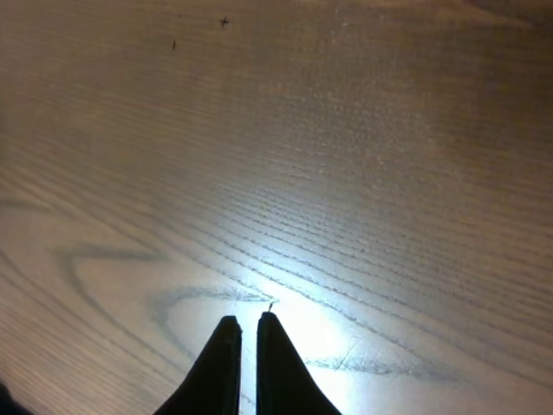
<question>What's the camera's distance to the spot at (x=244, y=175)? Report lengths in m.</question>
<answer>0.236 m or so.</answer>
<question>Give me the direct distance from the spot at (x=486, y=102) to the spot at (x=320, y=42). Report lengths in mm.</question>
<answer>approx 91 mm</answer>
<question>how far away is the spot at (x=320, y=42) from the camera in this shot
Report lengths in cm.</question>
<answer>Close to 21.2 cm.</answer>
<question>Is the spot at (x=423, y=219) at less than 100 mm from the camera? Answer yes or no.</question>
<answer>no</answer>
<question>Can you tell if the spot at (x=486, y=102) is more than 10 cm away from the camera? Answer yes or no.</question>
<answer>yes</answer>
